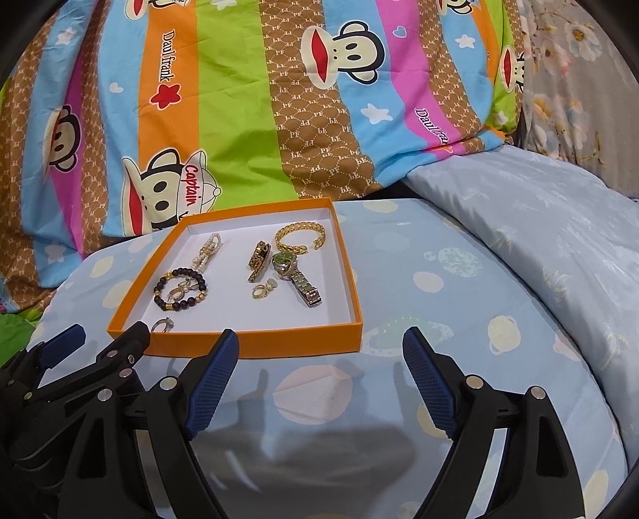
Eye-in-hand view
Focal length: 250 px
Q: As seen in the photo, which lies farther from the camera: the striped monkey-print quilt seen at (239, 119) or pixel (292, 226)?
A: striped monkey-print quilt seen at (239, 119)
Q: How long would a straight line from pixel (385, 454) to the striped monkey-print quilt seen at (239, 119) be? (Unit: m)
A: 0.507
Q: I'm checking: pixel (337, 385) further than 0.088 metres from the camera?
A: Yes.
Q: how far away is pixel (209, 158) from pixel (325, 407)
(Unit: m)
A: 0.437
